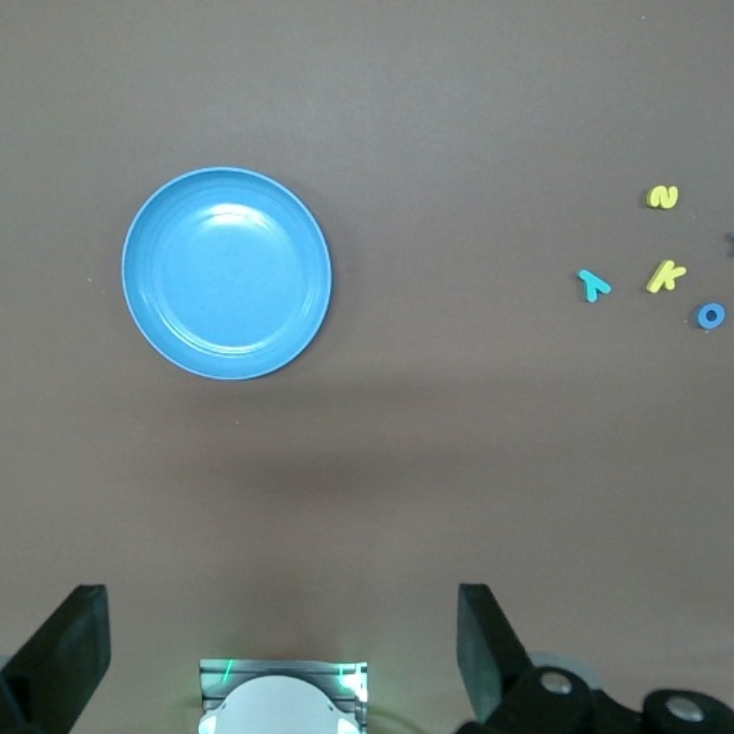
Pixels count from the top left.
* **planar TCP move to the blue plate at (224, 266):** Left: 8.5 cm / up: 12.8 cm
* **range to the blue plate:** 56.6 cm
